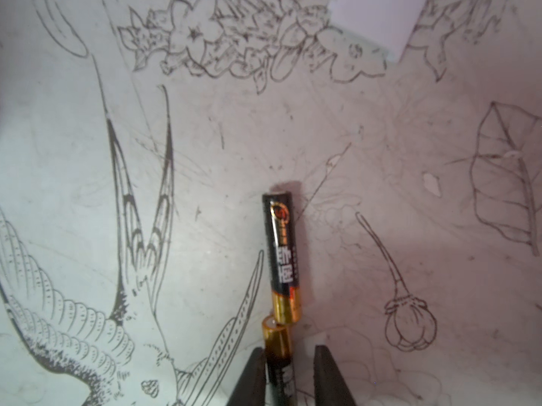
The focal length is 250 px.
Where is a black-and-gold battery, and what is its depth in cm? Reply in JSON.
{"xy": [276, 203], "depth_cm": 8.2}
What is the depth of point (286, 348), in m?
0.094
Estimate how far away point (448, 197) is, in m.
0.086
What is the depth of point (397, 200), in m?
0.088
